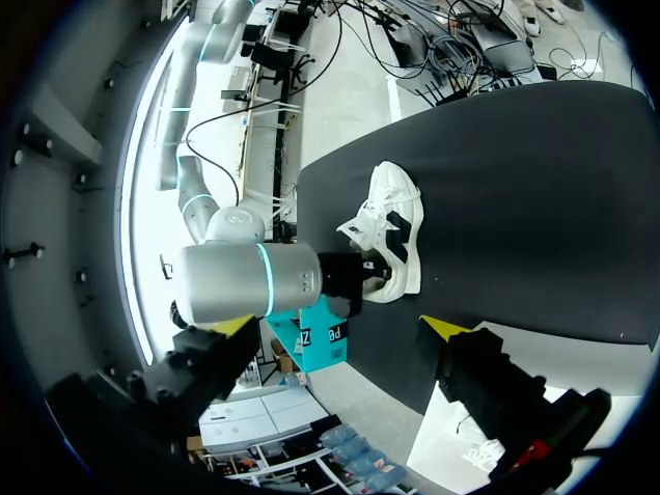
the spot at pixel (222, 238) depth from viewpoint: 0.27 meters.
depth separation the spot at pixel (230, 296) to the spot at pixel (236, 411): 2.09 meters.
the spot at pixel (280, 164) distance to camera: 3.38 meters.
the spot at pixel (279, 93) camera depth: 3.01 meters.
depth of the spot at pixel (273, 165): 3.31 meters.
